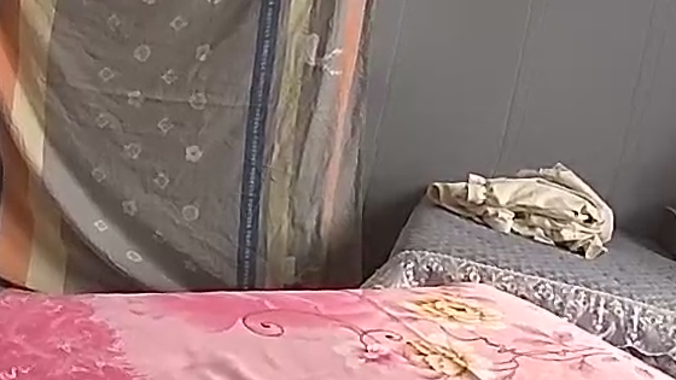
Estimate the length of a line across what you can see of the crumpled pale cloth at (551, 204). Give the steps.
Actual size ≈ 42.7 cm
Edge pixels: (466, 179), (614, 223)
Size in pixels = √((614 − 466)² + (223 − 179)²) = 154 px
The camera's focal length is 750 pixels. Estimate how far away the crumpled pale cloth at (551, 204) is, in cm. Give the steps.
Depth = focal length × actual size / size in pixels = 750 × 42.7 / 154 = 208.0 cm
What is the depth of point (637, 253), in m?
2.068
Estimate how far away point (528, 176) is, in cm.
209.1
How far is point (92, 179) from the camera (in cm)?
200.5
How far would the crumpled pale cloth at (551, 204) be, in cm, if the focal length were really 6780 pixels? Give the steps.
Depth = focal length × actual size / size in pixels = 6780 × 42.7 / 154 = 1879.9 cm
